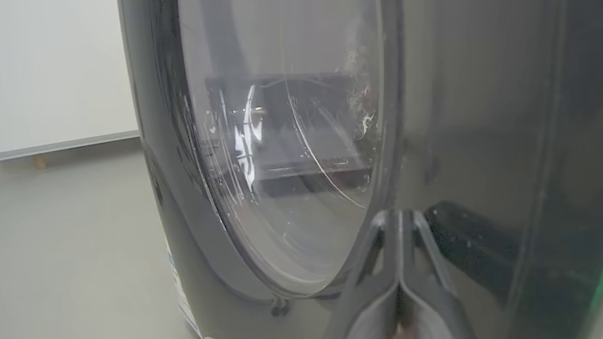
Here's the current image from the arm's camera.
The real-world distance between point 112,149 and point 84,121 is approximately 327 mm.
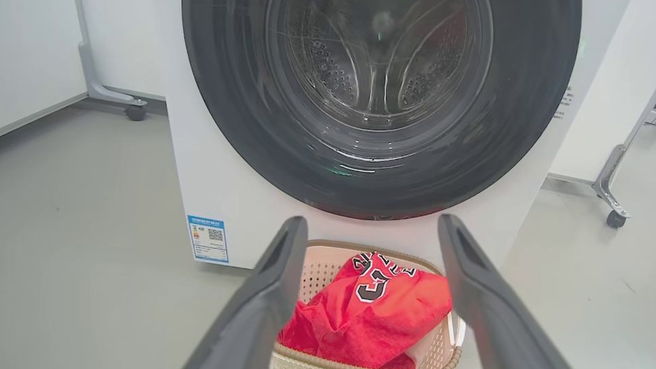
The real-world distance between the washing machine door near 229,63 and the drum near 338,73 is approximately 154 mm.
